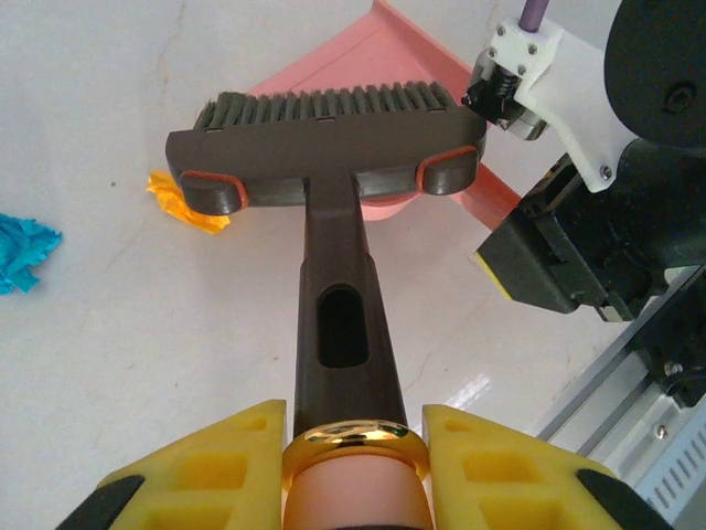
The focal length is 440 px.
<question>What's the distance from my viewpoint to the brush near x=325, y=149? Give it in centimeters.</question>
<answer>17.8</answer>
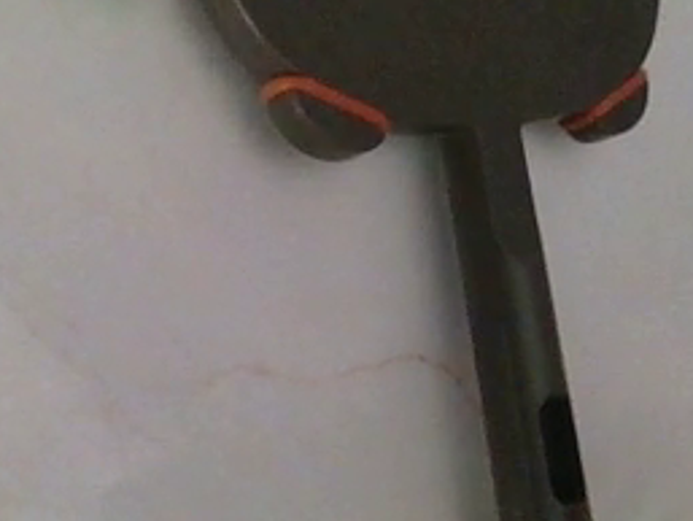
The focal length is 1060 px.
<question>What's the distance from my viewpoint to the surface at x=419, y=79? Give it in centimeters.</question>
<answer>26.0</answer>
